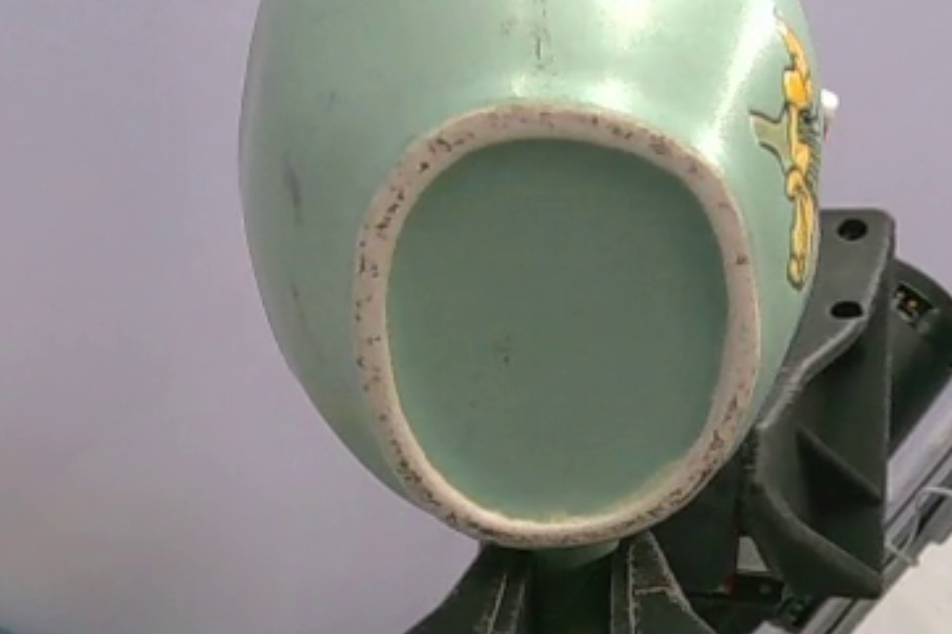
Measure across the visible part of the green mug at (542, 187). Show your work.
Actual size: about 6.3 cm
Edges: (241, 161), (816, 211)
Size in the image = sqrt((816 - 241)^2 + (211 - 161)^2) = 577 px
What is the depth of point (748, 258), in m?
0.102
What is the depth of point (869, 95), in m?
0.701
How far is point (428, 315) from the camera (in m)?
0.101
